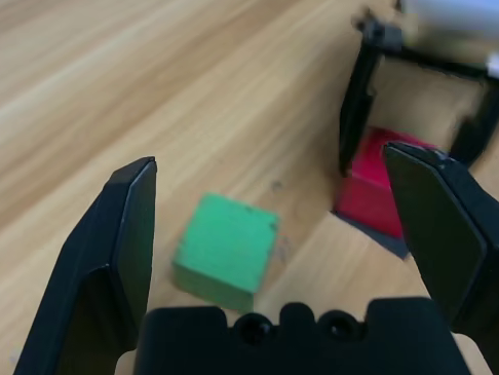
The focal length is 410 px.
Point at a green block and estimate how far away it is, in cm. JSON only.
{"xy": [226, 245], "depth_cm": 18.7}
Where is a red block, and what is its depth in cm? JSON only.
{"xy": [366, 200], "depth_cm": 22.3}
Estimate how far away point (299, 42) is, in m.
0.33
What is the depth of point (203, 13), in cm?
35.0
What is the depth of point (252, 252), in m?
0.18
